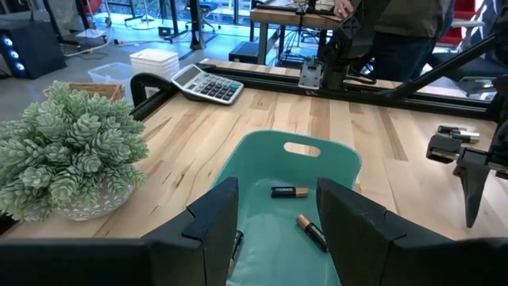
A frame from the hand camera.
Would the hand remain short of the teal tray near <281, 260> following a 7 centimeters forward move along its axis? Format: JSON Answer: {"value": true}
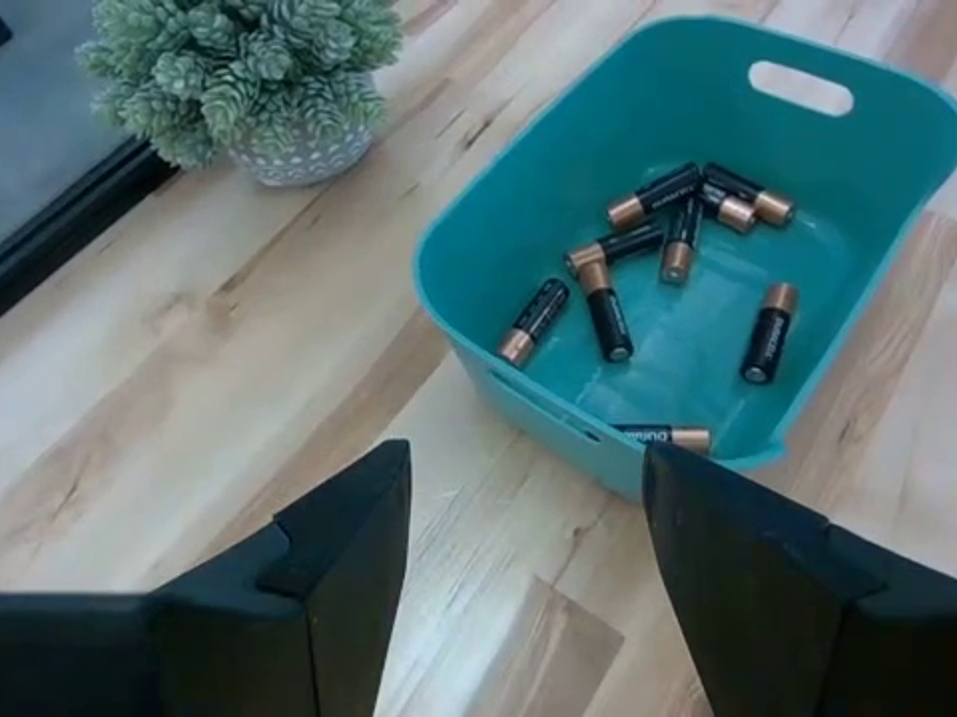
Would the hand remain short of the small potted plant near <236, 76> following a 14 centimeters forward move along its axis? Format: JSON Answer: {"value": true}
